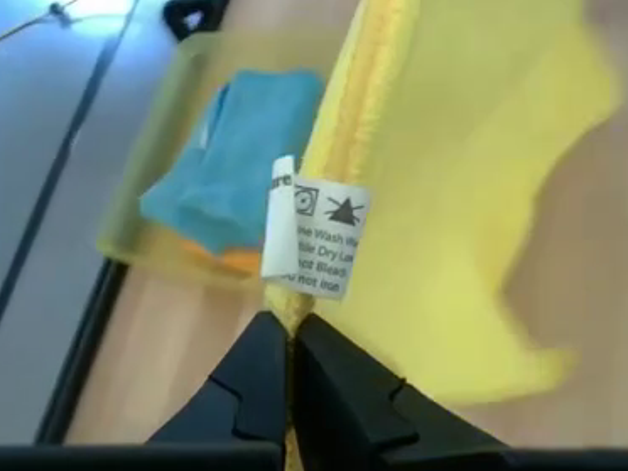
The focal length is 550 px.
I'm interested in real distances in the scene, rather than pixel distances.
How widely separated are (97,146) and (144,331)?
1.688m

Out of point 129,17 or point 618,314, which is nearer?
point 618,314

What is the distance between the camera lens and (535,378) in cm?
39.6

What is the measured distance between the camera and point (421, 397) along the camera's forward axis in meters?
0.073

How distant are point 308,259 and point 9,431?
1.879m

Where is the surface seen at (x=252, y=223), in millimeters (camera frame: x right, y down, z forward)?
(-50, -9, 432)

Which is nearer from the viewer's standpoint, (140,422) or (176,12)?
(140,422)

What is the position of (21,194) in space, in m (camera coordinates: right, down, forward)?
(-1.162, -0.163, 2.032)

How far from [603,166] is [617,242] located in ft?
0.206

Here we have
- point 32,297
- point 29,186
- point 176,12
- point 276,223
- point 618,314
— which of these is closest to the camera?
point 276,223

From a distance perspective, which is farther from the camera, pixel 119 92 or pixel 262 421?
pixel 119 92

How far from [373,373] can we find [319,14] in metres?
0.597

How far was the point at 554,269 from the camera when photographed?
0.424 meters

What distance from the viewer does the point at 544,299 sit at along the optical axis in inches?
16.42

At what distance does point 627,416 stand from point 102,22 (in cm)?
249.1

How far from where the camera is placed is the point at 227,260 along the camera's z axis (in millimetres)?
479

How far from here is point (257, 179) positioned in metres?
0.443

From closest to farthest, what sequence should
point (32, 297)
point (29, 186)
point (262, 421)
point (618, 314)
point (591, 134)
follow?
point (262, 421), point (618, 314), point (591, 134), point (32, 297), point (29, 186)

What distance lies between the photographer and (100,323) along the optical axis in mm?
525

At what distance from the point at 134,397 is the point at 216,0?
18.59 inches

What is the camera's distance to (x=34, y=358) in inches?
66.10

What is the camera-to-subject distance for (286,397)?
0.073 metres

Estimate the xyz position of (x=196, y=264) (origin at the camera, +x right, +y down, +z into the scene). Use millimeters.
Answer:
(-113, 28, 513)
